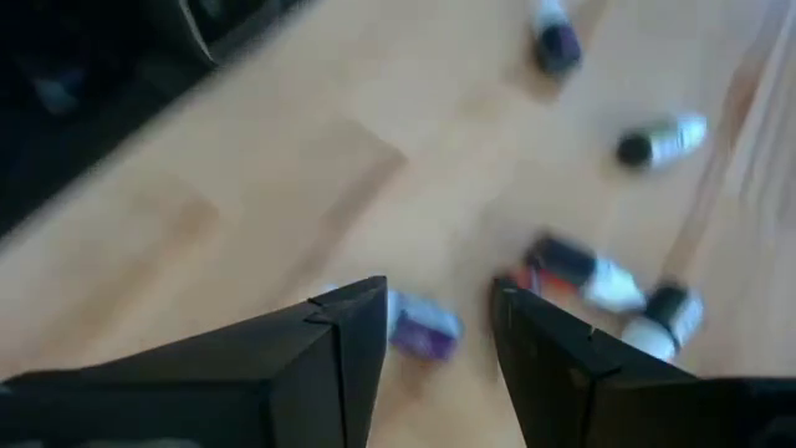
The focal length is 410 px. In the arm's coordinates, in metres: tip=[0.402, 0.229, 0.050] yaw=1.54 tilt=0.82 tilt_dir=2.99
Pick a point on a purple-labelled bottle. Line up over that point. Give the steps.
Purple-labelled bottle: pixel (423, 330)
Spot straight below the gripper: (422, 322)
Offset right in the image ≈ 0.001 m
Offset up in the image ≈ -0.002 m
Image right, in the arm's axes = (cos(yaw), sin(yaw)) = (cos(1.54), sin(1.54)) = (0.031, 1.000)
Image up, in the arm's axes = (-sin(yaw), cos(yaw)) = (-1.000, 0.031)
Move = offset right · image right + offset up · image up = 0.001 · (0.031, 1.000) + (-0.002) · (-1.000, 0.031) = (0.002, 0.001) m
New position = tip + move = (0.402, 0.229) + (0.002, 0.001) = (0.404, 0.230) m
Length of the move = √(0.002² + 0.001²) = 0.002 m
Already lined up (within 0.02 m)? 0.002 < 0.02, so yes
